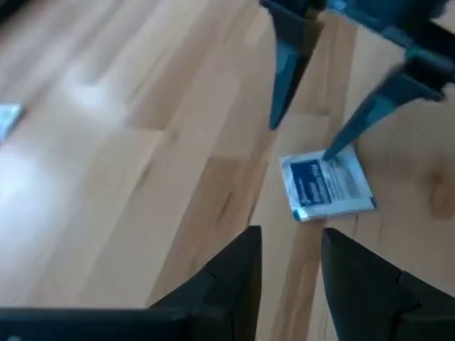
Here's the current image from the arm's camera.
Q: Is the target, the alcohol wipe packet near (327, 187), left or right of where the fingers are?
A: right
